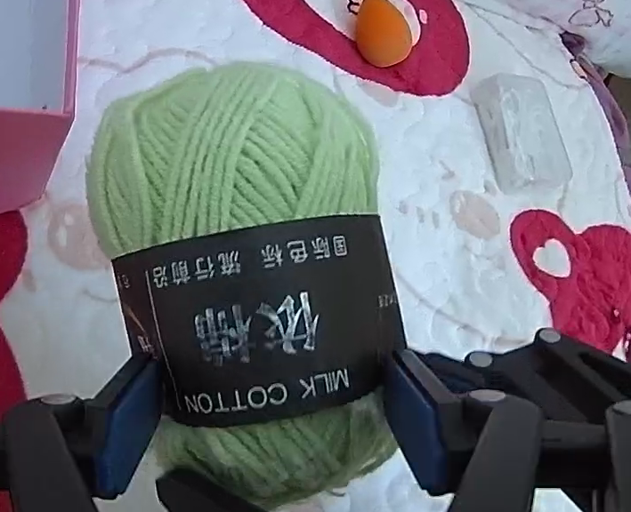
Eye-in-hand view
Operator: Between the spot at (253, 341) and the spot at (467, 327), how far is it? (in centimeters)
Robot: Approx. 30.6 centimeters.
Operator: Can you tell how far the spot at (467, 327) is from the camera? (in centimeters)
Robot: Approx. 41.5 centimeters.
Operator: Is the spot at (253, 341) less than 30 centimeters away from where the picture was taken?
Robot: Yes.
